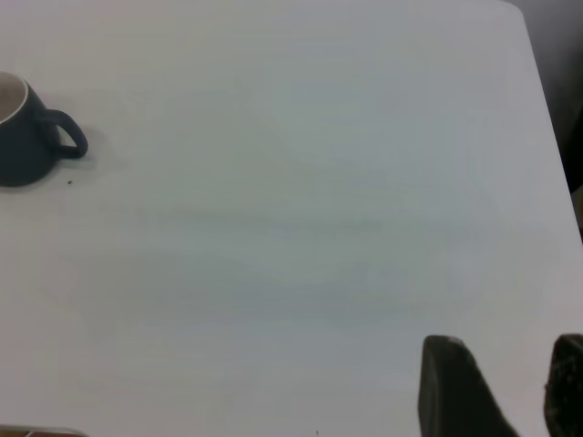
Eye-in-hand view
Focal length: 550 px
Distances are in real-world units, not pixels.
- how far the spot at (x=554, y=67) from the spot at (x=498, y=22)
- 25.3 cm
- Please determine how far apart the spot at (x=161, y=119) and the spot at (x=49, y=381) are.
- 29.9 cm
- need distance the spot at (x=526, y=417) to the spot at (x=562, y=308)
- 11.0 cm
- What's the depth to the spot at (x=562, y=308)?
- 50.2 cm
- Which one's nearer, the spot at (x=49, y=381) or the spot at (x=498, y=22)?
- the spot at (x=49, y=381)
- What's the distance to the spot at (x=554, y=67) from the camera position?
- 90.4 cm
